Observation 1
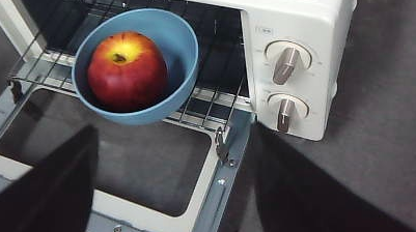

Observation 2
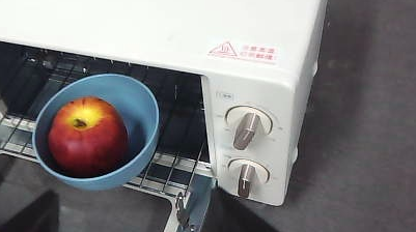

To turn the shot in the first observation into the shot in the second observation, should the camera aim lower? no
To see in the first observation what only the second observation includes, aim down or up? up
